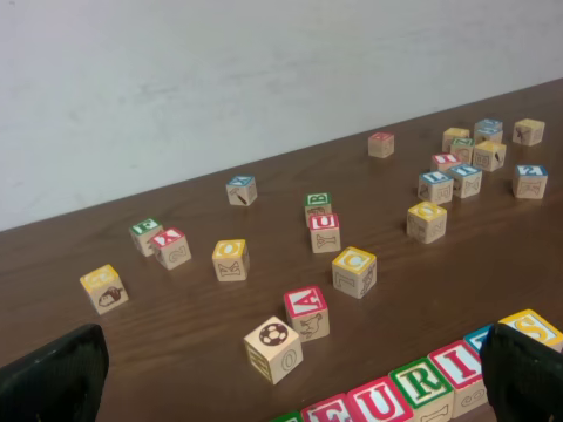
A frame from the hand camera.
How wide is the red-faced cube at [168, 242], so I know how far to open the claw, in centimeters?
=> 3.6cm.
